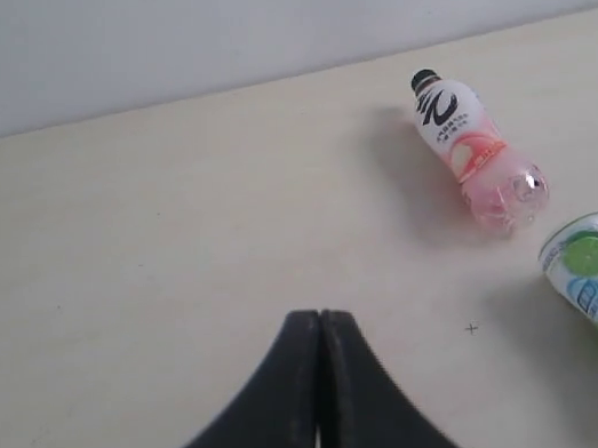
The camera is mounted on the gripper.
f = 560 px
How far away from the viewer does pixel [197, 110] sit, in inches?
25.4 in, roughly.
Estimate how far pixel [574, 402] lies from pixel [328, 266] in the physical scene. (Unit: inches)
About 8.2 in apart.
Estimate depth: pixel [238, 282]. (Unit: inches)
18.9 in from the camera.
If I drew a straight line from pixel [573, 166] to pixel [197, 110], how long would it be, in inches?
They're about 16.0 in apart.
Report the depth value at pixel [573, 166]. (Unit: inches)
It's 21.9 in away.
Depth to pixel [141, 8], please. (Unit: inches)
Around 22.4 in.
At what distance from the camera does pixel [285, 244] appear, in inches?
It's about 19.9 in away.
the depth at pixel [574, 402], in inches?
Somewhere near 15.7 in.
